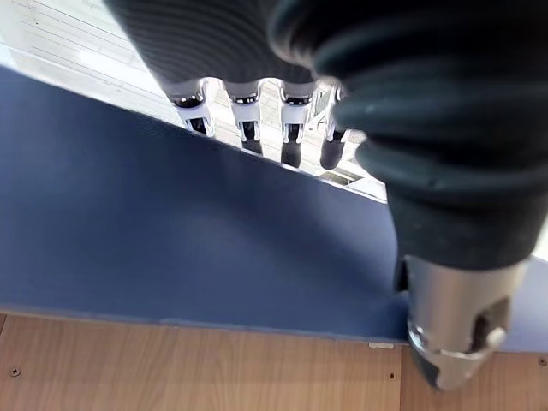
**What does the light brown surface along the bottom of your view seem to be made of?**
It seems to be made of wood or a wood-effect panel.

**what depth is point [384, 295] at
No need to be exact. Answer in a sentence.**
In camera coordinates, point [384, 295] has a depth of 109 millimeters.

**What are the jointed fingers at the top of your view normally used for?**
Gripping and handling objects

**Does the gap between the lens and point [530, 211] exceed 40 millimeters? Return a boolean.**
true

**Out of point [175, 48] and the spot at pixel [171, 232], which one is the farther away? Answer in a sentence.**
Depth comparison of point [175, 48] and the spot at pixel [171, 232]: the farther is the spot at pixel [171, 232].

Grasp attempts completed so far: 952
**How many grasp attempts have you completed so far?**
952 grasp attempts

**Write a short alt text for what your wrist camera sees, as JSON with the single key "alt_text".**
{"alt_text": "Close view of a robotic hand with dark ribbed parts and metallic fingers over a dark blue surface, with light brown panels below."}

